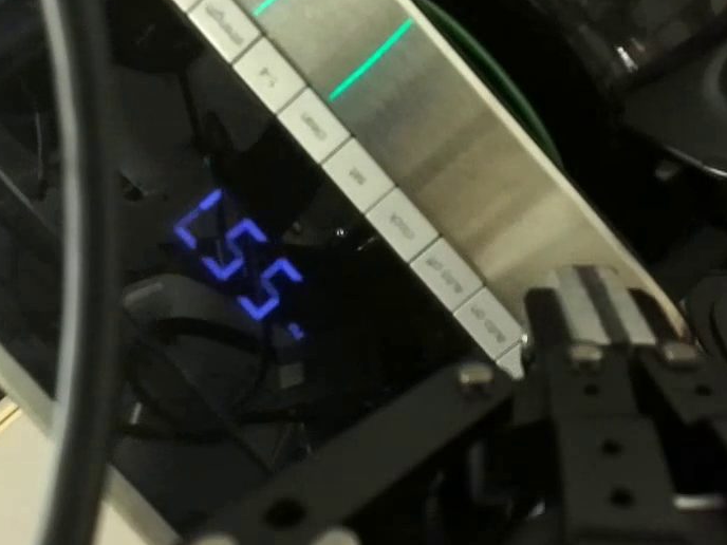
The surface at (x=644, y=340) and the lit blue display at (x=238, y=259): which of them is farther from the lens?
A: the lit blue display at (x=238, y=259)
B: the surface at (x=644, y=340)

A

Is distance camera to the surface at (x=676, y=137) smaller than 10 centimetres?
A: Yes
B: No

B

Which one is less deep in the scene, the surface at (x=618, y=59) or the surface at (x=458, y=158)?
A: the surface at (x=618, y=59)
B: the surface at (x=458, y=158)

B

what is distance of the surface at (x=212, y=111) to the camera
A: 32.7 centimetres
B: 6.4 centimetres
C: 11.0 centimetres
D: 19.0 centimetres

D

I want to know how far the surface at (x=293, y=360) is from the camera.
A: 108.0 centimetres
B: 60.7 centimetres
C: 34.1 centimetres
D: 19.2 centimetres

D

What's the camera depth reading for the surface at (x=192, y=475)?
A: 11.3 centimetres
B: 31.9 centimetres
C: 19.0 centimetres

C

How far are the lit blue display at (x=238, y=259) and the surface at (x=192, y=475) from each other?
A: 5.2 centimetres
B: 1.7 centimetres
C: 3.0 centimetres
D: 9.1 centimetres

A

